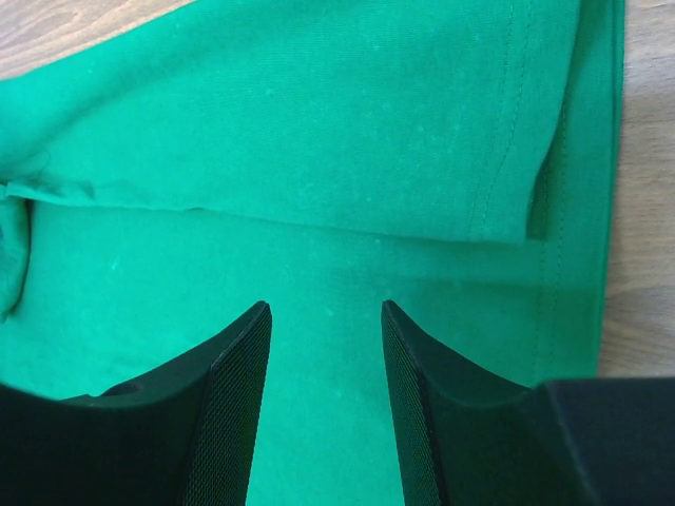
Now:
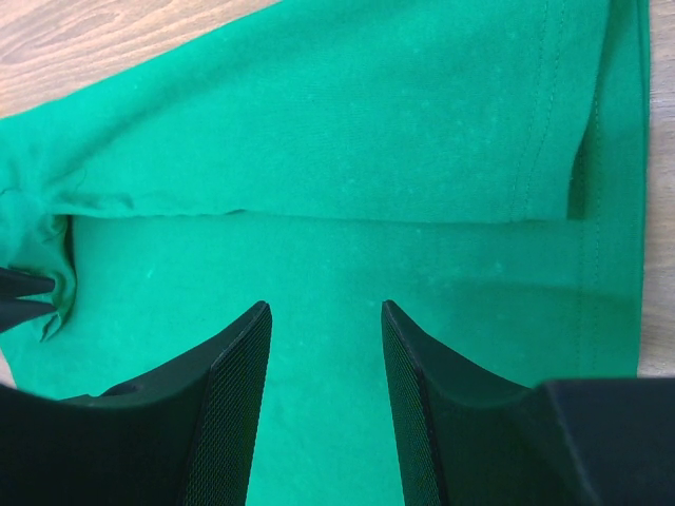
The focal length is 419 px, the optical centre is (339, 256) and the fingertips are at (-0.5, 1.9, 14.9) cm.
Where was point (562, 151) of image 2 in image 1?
[524, 169]
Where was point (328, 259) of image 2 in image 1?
[287, 264]
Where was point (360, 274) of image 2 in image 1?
[318, 281]
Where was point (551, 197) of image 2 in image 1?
[509, 219]
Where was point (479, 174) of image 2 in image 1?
[438, 186]
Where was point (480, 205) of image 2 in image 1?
[438, 220]
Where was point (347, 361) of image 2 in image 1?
[306, 369]
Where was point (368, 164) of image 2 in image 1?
[327, 168]
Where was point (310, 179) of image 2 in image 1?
[268, 180]
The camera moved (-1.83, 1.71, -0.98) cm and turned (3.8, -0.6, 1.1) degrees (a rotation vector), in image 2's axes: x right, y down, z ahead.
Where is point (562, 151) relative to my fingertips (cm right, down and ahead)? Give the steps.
Match in image 1: (524, 169)
Lens distortion: small
With the camera's turn undone = (524, 169) rotated by (-3.8, 0.6, -1.1) degrees = (526, 194)
Disparity in y = 194 − 151 = 43 px
Pixels from centre = 194 − 256 = -62 px
Depth = (focal length × move down − pixels from centre × move ahead) / disparity = (419 × 1.71 − (-62) × (-0.98)) / 43 = (716.49 − 60.76) / 43 = 655.73 / 43 = 15.2 cm
Right of the camera = (x − centre x) × depth / focal length = (562 − 339) × 15.2 / 419 = 8.1 cm
Down from the camera = (y − centre y) × depth / focal length = (151 − 256) × 15.2 / 419 = -3.8 cm
Offset = (right, down, depth) − fingertips = (8.1, -3.8, 15.2) − (-0.5, 1.9, 14.9) = (8.6, -5.7, 0.3) cm
Would closing now pinch that exact spot? no
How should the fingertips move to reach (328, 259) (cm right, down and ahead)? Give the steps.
Match in image 1: (287, 264)
Lens distortion: small
With the camera's turn undone = (287, 264) rotated by (-3.8, 0.6, -1.1) degrees = (292, 293)
Disparity in x = 292 − 328 = -36 px
Pixels from centre = 292 − 339 = -47 px
Depth = (focal length × move right − pixels from centre × move ahead) / disparity = (419 × (-1.83) − (-47) × (-0.98)) / (-36) = (-766.77 − 46.06) / (-36) = -812.83 / (-36) = 22.6 cm
Right of the camera = (x − centre x) × depth / focal length = (328 − 339) × 22.6 / 419 = -0.6 cm
Down from the camera = (y − centre y) × depth / focal length = (259 − 256) × 22.6 / 419 = 0.2 cm
Offset = (right, down, depth) − fingertips = (-0.6, 0.2, 22.6) − (-0.5, 1.9, 14.9) = (-0.1, -1.7, 7.7) cm
Would closing now pinch that exact spot? no
